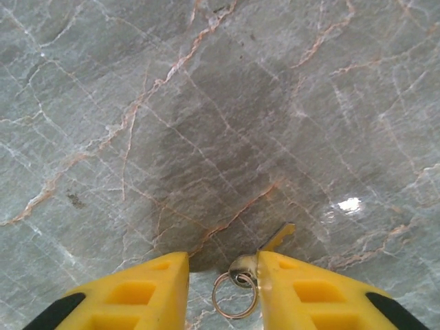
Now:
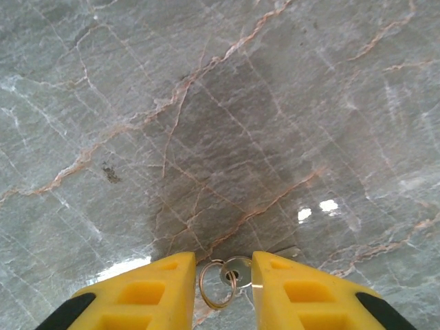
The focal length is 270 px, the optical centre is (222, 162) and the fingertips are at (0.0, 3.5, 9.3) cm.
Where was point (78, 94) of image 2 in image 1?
[36, 128]
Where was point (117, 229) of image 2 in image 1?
[88, 252]
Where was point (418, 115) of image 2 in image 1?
[374, 117]
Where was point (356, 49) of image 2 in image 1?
[298, 56]
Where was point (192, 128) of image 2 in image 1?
[144, 150]
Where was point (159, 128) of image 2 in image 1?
[113, 153]
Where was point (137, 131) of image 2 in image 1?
[94, 158]
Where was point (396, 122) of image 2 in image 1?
[352, 126]
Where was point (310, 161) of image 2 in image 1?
[266, 173]
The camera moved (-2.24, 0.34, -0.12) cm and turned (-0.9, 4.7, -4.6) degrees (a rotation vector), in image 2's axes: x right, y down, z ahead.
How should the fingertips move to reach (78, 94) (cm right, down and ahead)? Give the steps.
Match in image 1: (36, 128)
Lens distortion: small
With the camera's turn undone = (36, 128) rotated by (0.9, -4.7, 4.6) degrees = (5, 105)
Disparity in x = 5 − 78 = -73 px
Pixels from centre = 5 − 222 = -217 px
Depth = (focal length × move right − pixels from centre × move ahead) ÷ disparity = (270 × (-2.24) − (-217) × (-0.12)) ÷ (-73) = (-604.8 − 26.04) ÷ (-73) = -630.84 ÷ (-73) = 8.6 cm
Right of the camera = (x − centre x) × depth ÷ focal length = (78 − 222) × 8.6 ÷ 270 = -4.6 cm
Down from the camera = (y − centre y) × depth ÷ focal length = (94 − 162) × 8.6 ÷ 270 = -2.2 cm
Offset = (right, down, depth) − fingertips = (-4.6, -2.2, 8.6) − (0.0, 3.5, 9.3) = (-4.6, -5.7, -0.7) cm
Would closing now pinch that exact spot? no
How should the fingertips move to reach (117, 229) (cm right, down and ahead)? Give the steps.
Match in image 1: (88, 252)
Lens distortion: small
With the camera's turn undone = (88, 252) rotated by (0.9, -4.7, 4.6) degrees = (53, 239)
Disparity in x = 53 − 117 = -64 px
Pixels from centre = 53 − 222 = -169 px
Depth = (focal length × move right − pixels from centre × move ahead) ÷ disparity = (270 × (-2.24) − (-169) × (-0.12)) ÷ (-64) = (-604.8 − 20.28) ÷ (-64) = -625.08 ÷ (-64) = 9.8 cm
Right of the camera = (x − centre x) × depth ÷ focal length = (117 − 222) × 9.8 ÷ 270 = -3.8 cm
Down from the camera = (y − centre y) × depth ÷ focal length = (229 − 162) × 9.8 ÷ 270 = 2.4 cm
Offset = (right, down, depth) − fingertips = (-3.8, 2.4, 9.8) − (0.0, 3.5, 9.3) = (-3.8, -1.1, 0.5) cm
Would closing now pinch that exact spot? maybe
